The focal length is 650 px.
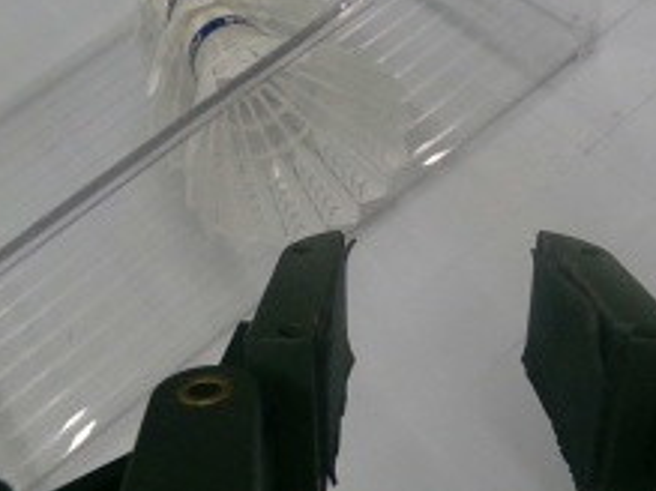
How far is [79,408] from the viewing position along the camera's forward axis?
7.74 inches

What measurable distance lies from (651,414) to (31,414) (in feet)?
0.597

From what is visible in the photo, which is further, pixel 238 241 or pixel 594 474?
pixel 238 241

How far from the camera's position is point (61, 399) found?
0.199m

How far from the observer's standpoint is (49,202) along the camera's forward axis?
242 mm

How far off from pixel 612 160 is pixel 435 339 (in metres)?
0.079

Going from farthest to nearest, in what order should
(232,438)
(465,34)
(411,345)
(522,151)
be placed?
(465,34) → (522,151) → (411,345) → (232,438)

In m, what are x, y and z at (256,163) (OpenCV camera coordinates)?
(-0.023, -0.028, 0.224)

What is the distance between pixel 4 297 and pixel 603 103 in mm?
207

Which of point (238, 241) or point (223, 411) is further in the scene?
point (238, 241)

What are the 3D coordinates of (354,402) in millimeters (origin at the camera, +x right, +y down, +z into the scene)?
(8, 43, 175)

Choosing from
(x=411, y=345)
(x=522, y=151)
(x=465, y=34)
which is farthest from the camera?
(x=465, y=34)

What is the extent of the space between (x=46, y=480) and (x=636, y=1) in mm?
243

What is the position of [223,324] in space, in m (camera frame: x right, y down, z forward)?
(-0.031, 0.024, 0.198)

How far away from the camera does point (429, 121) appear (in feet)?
0.712

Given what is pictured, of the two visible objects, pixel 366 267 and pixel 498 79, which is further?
pixel 498 79

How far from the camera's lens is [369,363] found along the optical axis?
0.180 meters

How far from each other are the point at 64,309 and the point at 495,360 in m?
0.137

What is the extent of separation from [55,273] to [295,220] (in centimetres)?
8.3

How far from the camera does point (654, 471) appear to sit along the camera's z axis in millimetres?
73

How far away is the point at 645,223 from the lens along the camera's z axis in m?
0.179

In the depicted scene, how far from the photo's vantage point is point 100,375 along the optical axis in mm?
200

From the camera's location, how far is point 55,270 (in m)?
0.225
